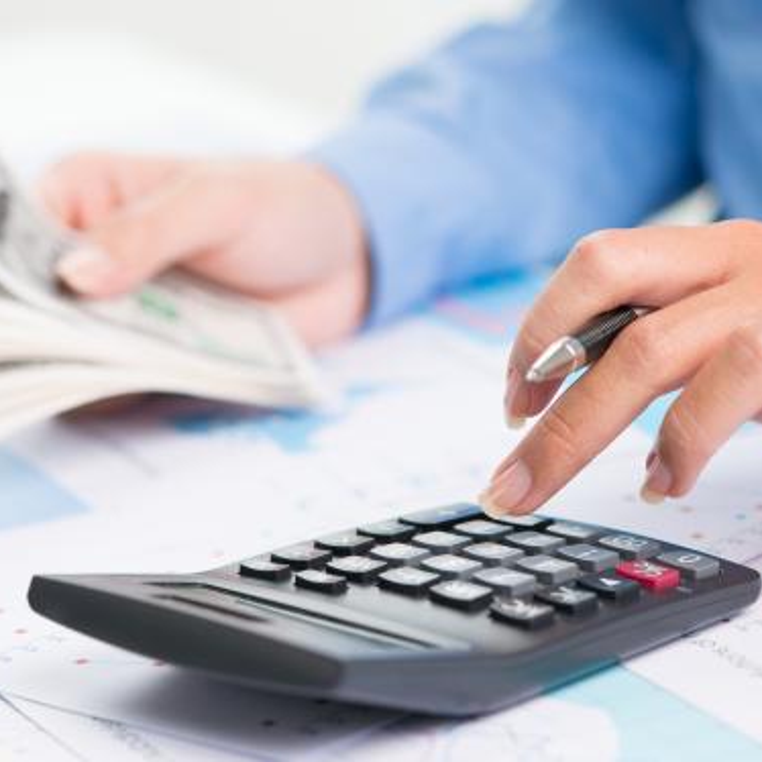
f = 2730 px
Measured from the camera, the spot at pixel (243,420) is 86.9 centimeters away.
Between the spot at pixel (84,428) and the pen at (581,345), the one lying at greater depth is the spot at pixel (84,428).
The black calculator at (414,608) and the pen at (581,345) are 9.1 centimeters apart.
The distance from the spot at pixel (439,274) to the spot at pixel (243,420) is 14.0 centimeters.
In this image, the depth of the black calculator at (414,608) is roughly 65.6 centimeters.
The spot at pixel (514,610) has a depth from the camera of 65.0 centimeters.
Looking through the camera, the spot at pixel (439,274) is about 98.1 centimeters away.
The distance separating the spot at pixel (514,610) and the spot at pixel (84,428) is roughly 25.3 centimeters.
